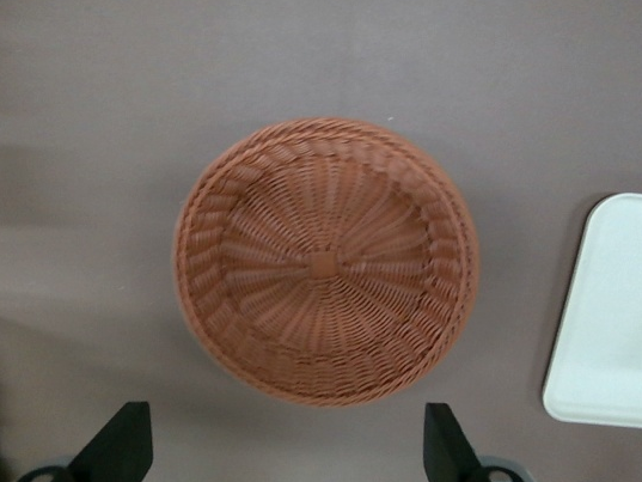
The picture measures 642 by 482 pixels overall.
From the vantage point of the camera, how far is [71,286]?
0.523 m

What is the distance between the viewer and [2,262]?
52.0 cm

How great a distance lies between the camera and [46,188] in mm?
495

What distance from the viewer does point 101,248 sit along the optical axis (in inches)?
20.04

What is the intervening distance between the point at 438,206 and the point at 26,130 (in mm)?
421

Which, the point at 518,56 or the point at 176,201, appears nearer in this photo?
the point at 518,56

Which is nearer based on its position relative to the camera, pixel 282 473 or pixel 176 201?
pixel 176 201

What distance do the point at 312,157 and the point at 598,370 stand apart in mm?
400

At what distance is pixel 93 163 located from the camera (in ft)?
1.593

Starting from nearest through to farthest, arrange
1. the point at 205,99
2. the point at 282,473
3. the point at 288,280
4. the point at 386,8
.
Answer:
1. the point at 386,8
2. the point at 205,99
3. the point at 288,280
4. the point at 282,473

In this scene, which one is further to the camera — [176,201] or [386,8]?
[176,201]

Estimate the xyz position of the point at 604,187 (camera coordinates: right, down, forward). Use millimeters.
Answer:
(285, -54, 464)

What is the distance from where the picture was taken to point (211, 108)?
0.465 metres

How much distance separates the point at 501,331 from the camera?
51.0 cm

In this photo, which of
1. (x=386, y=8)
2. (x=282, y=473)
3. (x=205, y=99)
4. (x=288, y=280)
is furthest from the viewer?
(x=282, y=473)

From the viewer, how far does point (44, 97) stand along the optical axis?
0.471m

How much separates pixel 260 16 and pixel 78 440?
0.545 metres

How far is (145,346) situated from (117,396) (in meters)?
0.082

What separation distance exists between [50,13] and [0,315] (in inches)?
13.19

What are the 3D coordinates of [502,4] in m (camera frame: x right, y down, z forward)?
(0.166, -0.216, 0.428)

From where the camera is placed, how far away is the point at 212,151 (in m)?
0.475

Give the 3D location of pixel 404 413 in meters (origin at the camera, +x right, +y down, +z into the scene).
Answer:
(0.100, 0.206, 0.543)

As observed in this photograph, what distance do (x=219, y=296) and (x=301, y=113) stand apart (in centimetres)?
20.7
